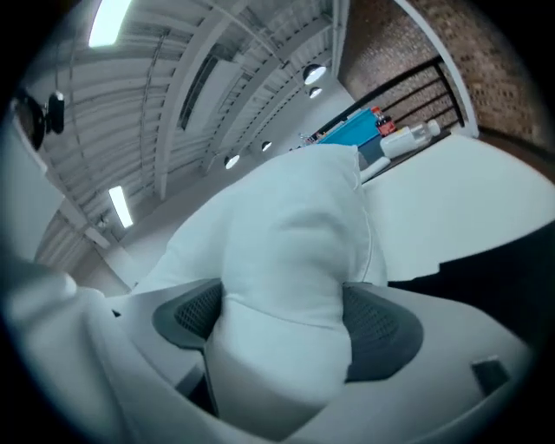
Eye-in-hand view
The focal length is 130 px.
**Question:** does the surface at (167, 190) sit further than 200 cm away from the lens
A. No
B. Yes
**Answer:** B. Yes

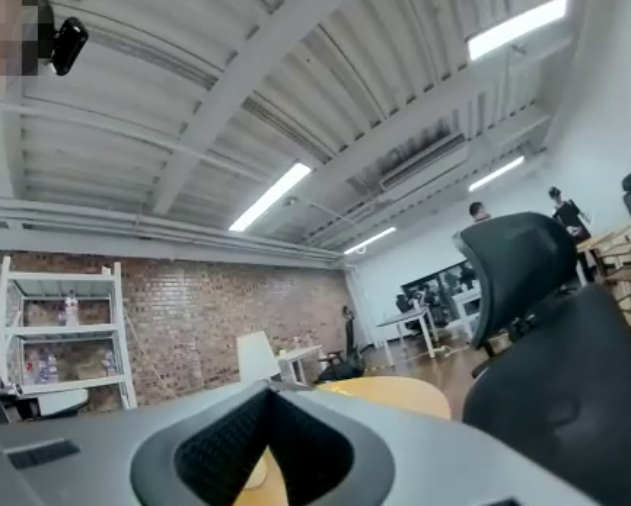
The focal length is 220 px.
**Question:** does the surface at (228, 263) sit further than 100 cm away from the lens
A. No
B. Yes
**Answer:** B. Yes

